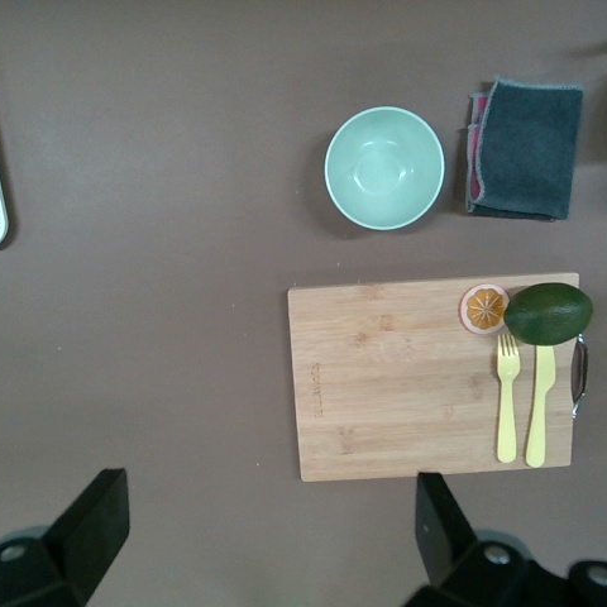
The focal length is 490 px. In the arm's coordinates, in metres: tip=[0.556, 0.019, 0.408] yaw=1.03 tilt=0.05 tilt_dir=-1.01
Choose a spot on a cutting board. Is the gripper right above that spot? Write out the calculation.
Cutting board: at (397, 386)
Spot straight below the gripper: (303, 302)
Offset right in the image: about 0.109 m
Offset up in the image: about -0.100 m
Image right, in the arm's axes = (cos(yaw), sin(yaw)) = (cos(1.03), sin(1.03)) = (0.515, 0.857)
Image up, in the arm's axes = (-sin(yaw), cos(yaw)) = (-0.857, 0.515)
Move = offset right * image right + offset up * image up = 0.109 * (0.515, 0.857) + (-0.100) * (-0.857, 0.515) = (0.142, 0.042) m
Target = tip + move = (0.556, 0.019) + (0.142, 0.042) = (0.698, 0.061) m
Distance to move = sqrt(0.142^2 + 0.042^2) = 0.148 m
Lined up (within 0.02 m)? 0.148 >= 0.02, so no
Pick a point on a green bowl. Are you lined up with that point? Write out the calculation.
Green bowl: at (386, 154)
Spot straight below the gripper: (303, 302)
Offset right in the image: about 0.091 m
Offset up in the image: about 0.161 m
Image right, in the arm's axes = (cos(yaw), sin(yaw)) = (cos(1.03), sin(1.03)) = (0.515, 0.857)
Image up, in the arm's axes = (-sin(yaw), cos(yaw)) = (-0.857, 0.515)
Move = offset right * image right + offset up * image up = 0.091 * (0.515, 0.857) + 0.161 * (-0.857, 0.515) = (-0.091, 0.161) m
Target = tip + move = (0.556, 0.019) + (-0.091, 0.161) = (0.465, 0.180) m
Distance to move = sqrt((-0.091)^2 + 0.161^2) = 0.185 m
Lined up (within 0.02 m)? 0.185 >= 0.02, so no
